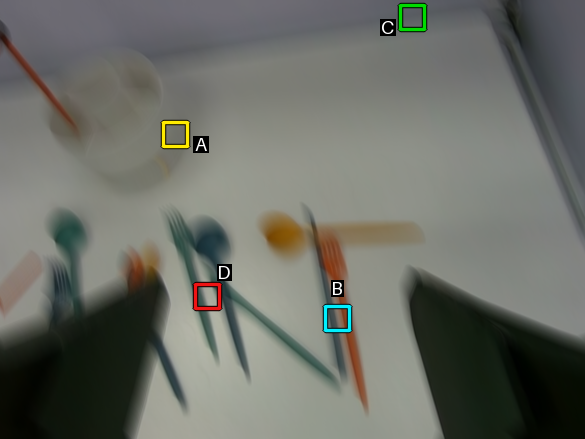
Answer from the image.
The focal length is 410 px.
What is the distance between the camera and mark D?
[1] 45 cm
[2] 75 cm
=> 1
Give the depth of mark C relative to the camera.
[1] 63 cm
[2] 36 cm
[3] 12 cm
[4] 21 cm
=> 1
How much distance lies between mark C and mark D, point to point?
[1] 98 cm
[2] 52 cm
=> 2
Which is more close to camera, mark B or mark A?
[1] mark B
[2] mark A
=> 1
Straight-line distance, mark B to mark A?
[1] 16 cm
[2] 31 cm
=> 2
